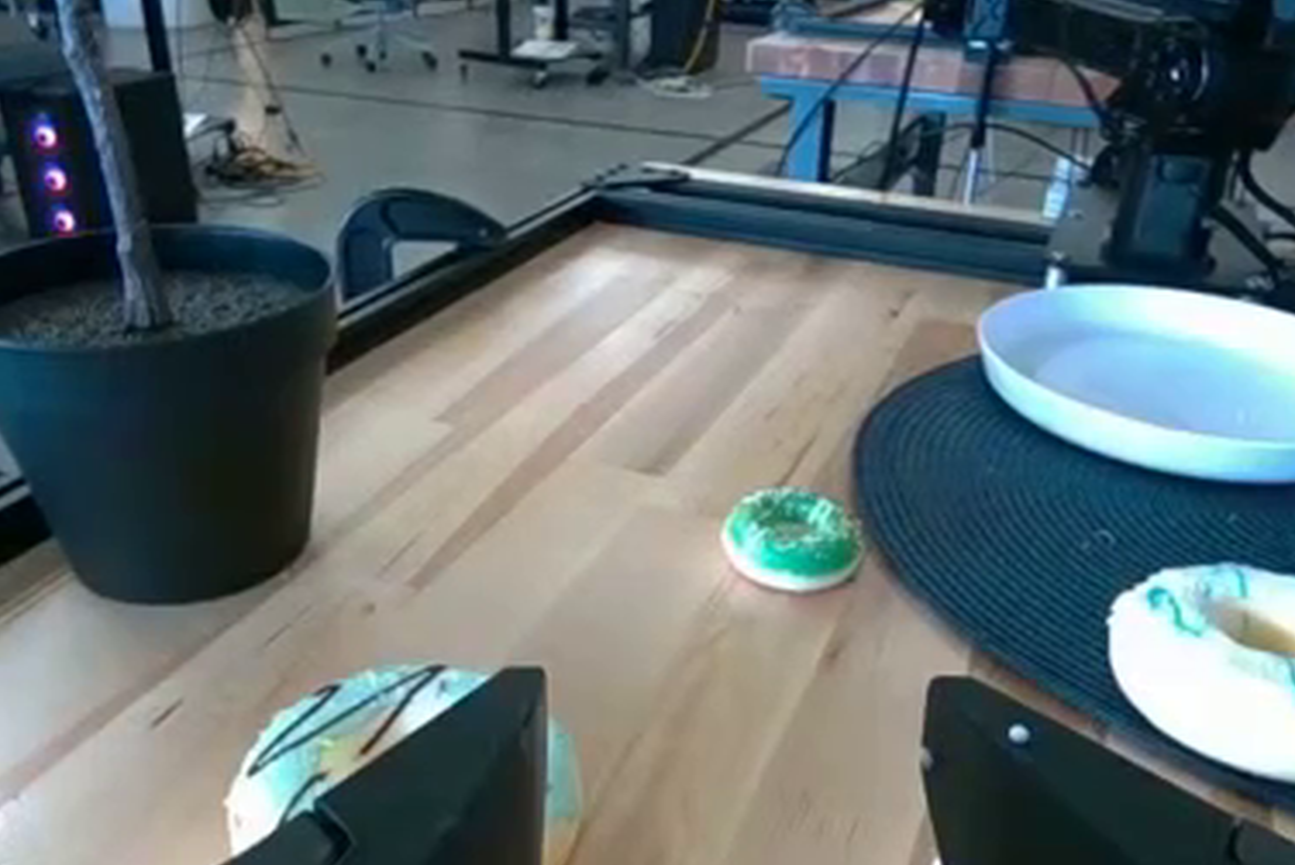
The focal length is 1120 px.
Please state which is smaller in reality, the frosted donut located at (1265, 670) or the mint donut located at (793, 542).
the mint donut
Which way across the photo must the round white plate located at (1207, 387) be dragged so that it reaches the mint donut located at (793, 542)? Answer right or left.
left
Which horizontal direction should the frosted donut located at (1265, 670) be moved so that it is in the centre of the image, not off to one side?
left
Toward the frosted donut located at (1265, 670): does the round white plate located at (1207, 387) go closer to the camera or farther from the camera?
closer
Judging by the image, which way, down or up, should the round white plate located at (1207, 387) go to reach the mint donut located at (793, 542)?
down
